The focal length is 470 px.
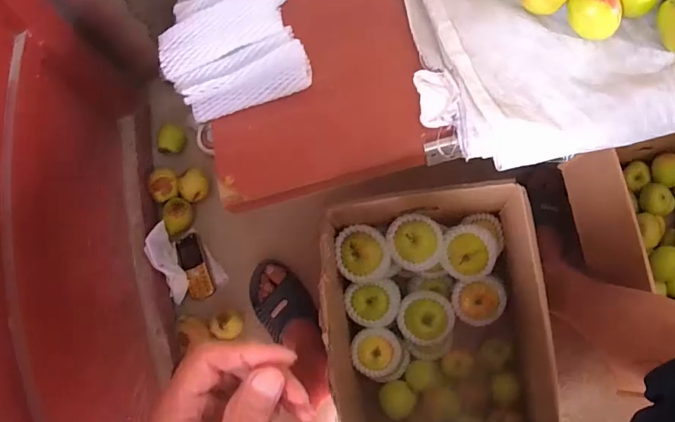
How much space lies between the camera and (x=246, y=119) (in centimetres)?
45.8

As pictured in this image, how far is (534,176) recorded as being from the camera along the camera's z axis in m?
0.762

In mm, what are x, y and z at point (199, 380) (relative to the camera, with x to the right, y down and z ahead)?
(-78, 90, 233)

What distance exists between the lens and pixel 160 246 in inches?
32.18

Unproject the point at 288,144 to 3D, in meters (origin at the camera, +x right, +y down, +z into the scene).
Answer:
(-0.048, -0.063, 0.445)

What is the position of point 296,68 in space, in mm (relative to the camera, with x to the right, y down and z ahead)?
(-43, -134, 434)

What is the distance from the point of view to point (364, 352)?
687 millimetres

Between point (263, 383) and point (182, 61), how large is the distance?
31.9 centimetres

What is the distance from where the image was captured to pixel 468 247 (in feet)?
2.107

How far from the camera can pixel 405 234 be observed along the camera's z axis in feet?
2.152

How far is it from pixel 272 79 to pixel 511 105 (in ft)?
0.745

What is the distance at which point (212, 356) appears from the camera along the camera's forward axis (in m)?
0.235

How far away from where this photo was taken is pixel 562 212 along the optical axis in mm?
723

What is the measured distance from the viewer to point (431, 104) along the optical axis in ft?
1.329
